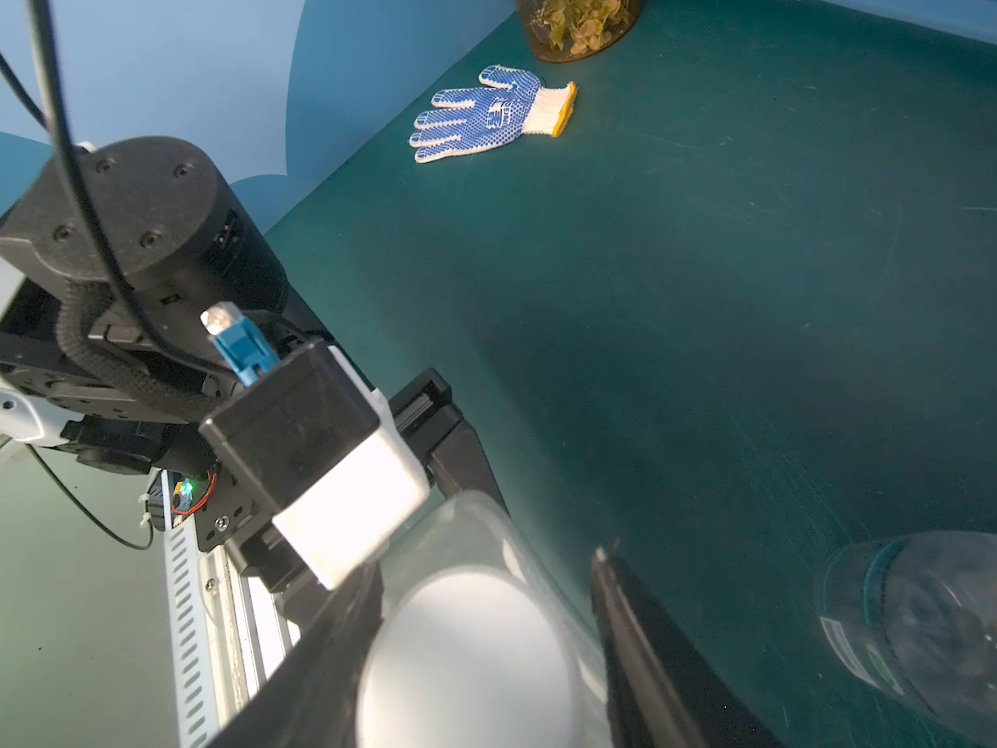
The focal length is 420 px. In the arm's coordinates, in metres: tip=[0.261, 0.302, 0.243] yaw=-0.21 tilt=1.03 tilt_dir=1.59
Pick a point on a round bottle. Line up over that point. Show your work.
Round bottle: at (956, 622)
Going straight down, the gripper lands at: (482, 590)
Error right in the picture ~ 0.126 m
Error up in the picture ~ -0.006 m
Picture right, in the arm's axes = (cos(yaw), sin(yaw)) = (cos(-0.21), sin(-0.21)) = (0.978, -0.208)
Picture up, in the arm's axes = (-sin(yaw), cos(yaw)) = (0.208, 0.978)
Move = error right * picture right + error up * picture up = 0.126 * (0.978, -0.208) + (-0.006) * (0.208, 0.978) = (0.122, -0.032) m
Goal = tip + move = (0.261, 0.302) + (0.122, -0.032) = (0.383, 0.270) m
Distance to move = sqrt(0.122**2 + (-0.032)**2) = 0.126 m
Lined up to begin with (within 0.02 m)? 0.126 >= 0.02, so no
